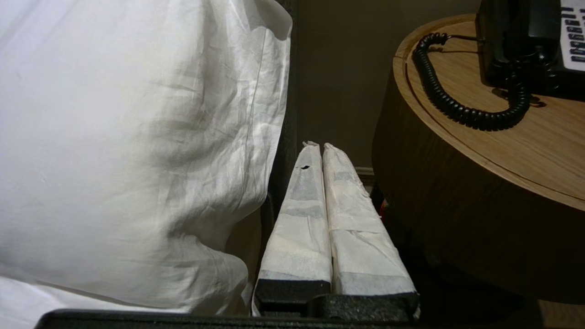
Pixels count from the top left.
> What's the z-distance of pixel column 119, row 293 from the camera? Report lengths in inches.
7.5 in
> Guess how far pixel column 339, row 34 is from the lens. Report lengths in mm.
617 mm
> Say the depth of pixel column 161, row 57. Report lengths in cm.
23.5 cm
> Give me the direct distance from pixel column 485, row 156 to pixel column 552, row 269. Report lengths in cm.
13.1 cm
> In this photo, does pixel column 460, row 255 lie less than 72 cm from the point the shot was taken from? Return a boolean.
true
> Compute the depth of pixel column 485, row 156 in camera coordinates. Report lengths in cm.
26.9 cm
